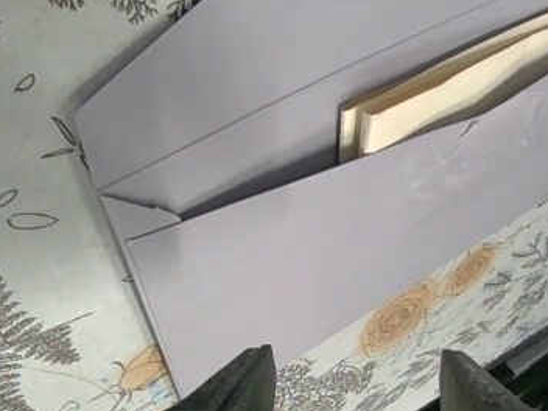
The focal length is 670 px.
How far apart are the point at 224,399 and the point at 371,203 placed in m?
0.10

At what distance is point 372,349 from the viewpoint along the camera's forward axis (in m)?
0.28

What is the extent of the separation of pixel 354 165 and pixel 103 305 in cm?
7.4

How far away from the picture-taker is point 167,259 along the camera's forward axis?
0.551ft

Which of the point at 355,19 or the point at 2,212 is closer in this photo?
the point at 2,212

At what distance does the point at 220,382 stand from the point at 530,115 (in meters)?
0.15

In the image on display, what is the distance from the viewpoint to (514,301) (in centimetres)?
34.3

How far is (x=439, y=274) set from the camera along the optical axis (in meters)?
0.27

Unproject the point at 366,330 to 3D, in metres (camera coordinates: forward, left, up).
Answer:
(0.263, -0.037, -0.050)

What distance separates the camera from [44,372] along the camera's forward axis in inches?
6.73

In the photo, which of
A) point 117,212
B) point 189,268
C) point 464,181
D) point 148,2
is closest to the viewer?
point 148,2

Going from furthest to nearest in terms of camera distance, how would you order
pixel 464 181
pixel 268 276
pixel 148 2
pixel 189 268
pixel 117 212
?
pixel 464 181, pixel 268 276, pixel 189 268, pixel 117 212, pixel 148 2

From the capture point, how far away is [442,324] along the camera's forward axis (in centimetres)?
30.6

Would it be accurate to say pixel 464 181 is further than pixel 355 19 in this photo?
Yes

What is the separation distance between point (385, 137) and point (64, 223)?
0.282ft

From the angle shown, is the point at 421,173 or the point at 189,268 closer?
the point at 189,268

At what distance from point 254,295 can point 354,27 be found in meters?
0.08

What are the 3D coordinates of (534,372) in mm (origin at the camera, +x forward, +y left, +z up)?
(443, -183, -117)

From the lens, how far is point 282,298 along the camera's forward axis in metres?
0.21

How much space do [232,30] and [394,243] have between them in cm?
10.5

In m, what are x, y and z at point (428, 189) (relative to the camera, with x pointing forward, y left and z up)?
(0.210, -0.049, 0.005)

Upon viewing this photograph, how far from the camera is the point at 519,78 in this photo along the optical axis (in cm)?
21.0

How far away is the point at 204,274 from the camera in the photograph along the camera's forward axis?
17.9cm
